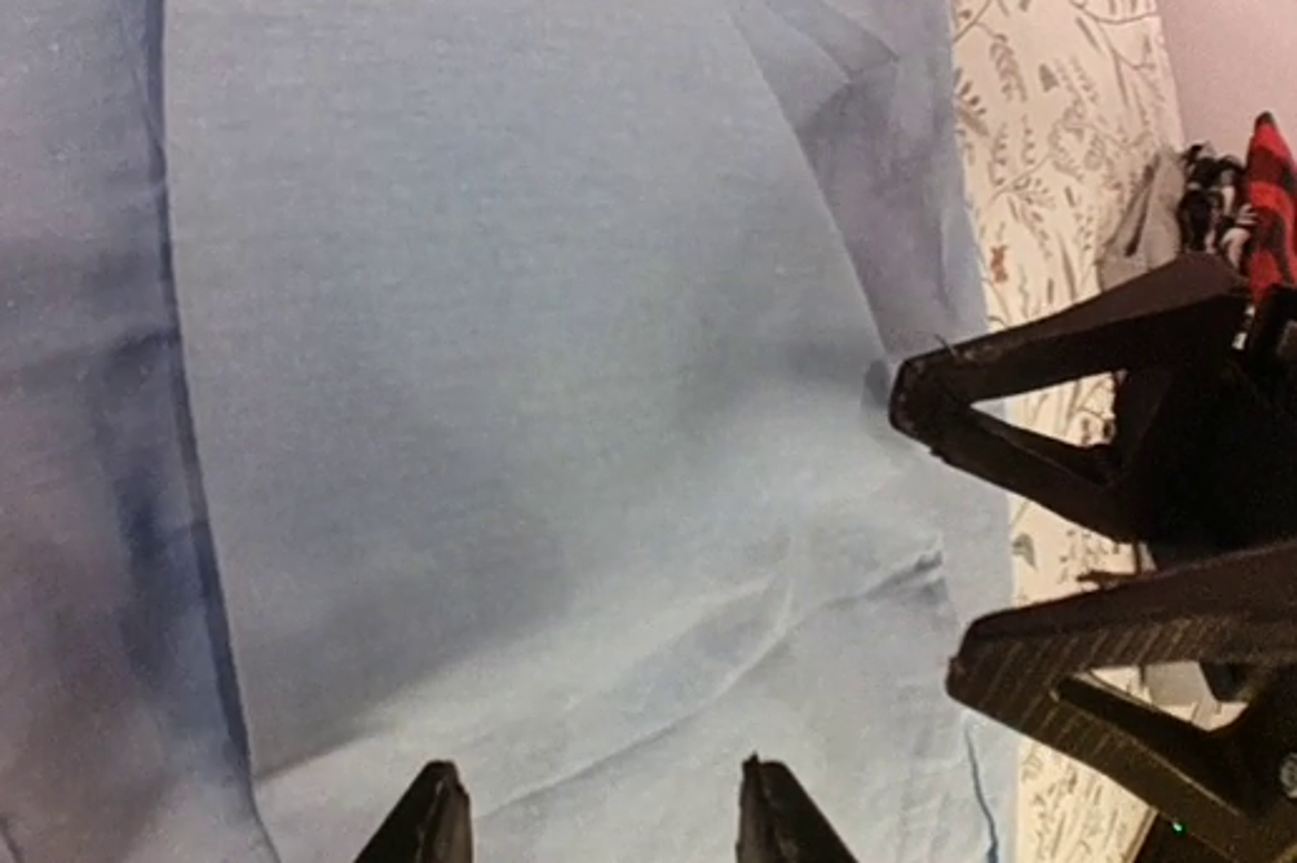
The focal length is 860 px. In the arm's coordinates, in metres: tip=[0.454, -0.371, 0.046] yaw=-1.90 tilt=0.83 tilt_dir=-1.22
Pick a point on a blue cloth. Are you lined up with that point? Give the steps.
Blue cloth: at (317, 437)
Going straight down, the gripper lands at: (457, 715)
Gap right in the image ≈ -0.021 m
Gap up in the image ≈ 0.043 m
Image right, in the arm's axes = (cos(yaw), sin(yaw)) = (cos(-1.90), sin(-1.90)) = (-0.323, -0.946)
Image up, in the arm's axes = (-sin(yaw), cos(yaw)) = (0.946, -0.323)
Move = gap right × image right + gap up × image up = -0.021 × (-0.323, -0.946) + 0.043 × (0.946, -0.323) = (0.047, 0.006) m
New position = tip + move = (0.454, -0.371) + (0.047, 0.006) = (0.501, -0.365) m
Length of the move = √(0.047² + 0.006²) = 0.047 m
Lined up (within 0.02 m)? 0.047 ≥ 0.02, so no
